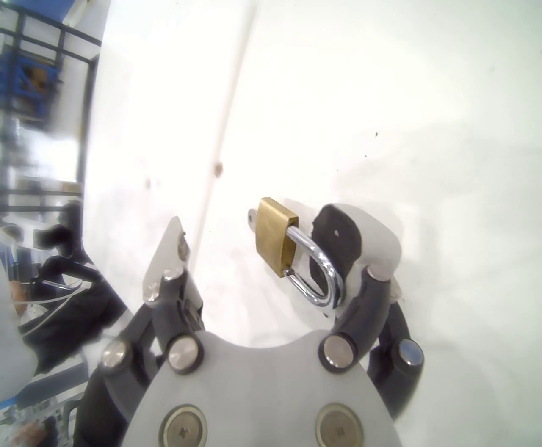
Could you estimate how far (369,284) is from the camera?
0.238 feet

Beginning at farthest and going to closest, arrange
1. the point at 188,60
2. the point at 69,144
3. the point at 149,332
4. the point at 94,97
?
1. the point at 69,144
2. the point at 94,97
3. the point at 188,60
4. the point at 149,332

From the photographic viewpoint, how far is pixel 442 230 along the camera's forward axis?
0.099m

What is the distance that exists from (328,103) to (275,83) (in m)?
0.048

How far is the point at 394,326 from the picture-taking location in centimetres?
7.9

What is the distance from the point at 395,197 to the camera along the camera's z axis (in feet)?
0.363

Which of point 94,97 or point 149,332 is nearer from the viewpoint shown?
point 149,332

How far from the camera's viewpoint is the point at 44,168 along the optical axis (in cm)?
313.1

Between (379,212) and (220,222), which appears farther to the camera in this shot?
(220,222)

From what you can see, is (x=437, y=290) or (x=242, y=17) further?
(x=242, y=17)

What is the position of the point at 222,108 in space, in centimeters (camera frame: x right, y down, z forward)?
(-3.8, -9.8, 18.4)

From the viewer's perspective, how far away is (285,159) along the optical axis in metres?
0.150

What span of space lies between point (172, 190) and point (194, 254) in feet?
0.261

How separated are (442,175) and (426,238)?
0.109ft

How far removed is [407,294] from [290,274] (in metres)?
0.067

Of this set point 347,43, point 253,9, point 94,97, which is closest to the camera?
point 347,43

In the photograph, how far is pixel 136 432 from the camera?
0.151 feet

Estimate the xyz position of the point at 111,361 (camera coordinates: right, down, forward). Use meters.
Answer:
(-0.050, 0.047, 0.064)

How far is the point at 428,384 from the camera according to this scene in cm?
10.2

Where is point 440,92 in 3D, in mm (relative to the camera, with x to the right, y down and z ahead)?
(90, -63, 96)

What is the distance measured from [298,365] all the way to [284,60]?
18.1 cm

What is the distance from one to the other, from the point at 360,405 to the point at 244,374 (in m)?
0.032

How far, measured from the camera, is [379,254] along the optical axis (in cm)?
8.3
